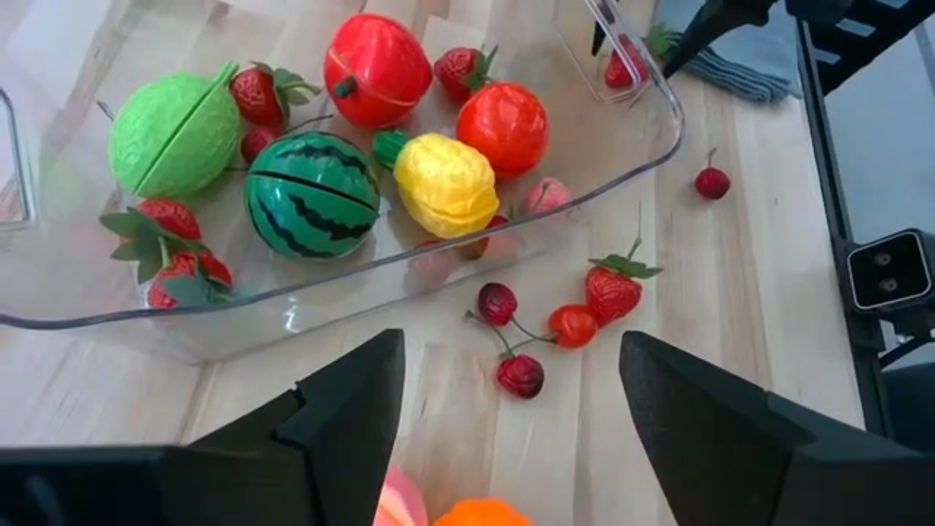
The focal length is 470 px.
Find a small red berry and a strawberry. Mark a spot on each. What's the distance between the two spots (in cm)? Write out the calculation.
Small red berry: pixel (520, 374), depth ≈ 23.7 cm
Strawberry: pixel (265, 86), depth ≈ 24.9 cm
Offset in the image plane ≈ 20.1 cm
Depth offset = 24.9 − 23.7 = 1.2 cm
Total distance = √(offset in the image plane² + depth offset²) = √(20.1² + 1.2²) = 20.1 cm
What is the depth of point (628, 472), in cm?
24.4
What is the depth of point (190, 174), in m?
0.22
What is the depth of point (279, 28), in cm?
30.5
